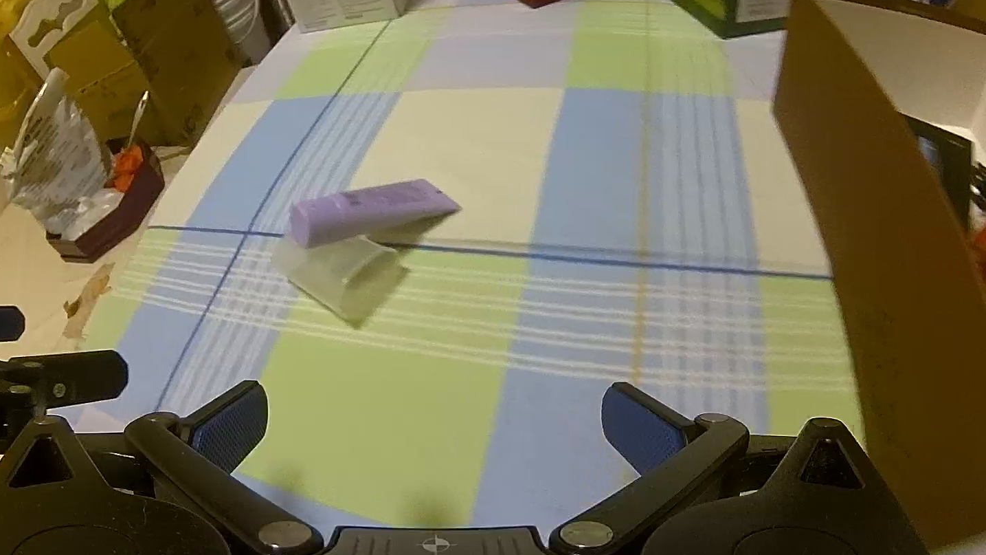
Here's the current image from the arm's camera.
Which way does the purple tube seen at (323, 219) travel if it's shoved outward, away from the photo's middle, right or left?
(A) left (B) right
A

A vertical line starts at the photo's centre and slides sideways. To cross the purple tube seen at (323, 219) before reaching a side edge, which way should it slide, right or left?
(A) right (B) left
B

